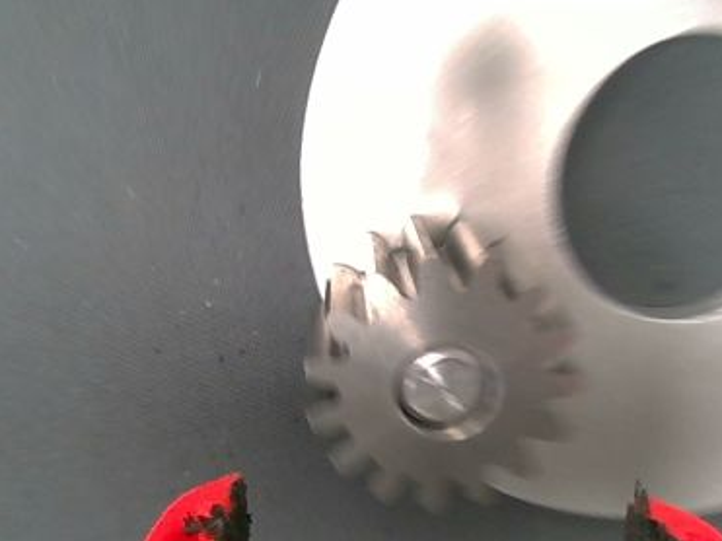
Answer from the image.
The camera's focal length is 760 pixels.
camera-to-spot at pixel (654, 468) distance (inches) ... 6.0
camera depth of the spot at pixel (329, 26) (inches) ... 5.2
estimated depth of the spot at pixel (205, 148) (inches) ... 5.4
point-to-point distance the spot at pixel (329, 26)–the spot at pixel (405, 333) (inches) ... 2.1
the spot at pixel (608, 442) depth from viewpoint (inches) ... 5.9
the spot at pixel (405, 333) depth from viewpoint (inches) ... 4.7
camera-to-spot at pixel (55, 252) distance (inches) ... 5.6
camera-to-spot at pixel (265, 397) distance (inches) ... 6.0
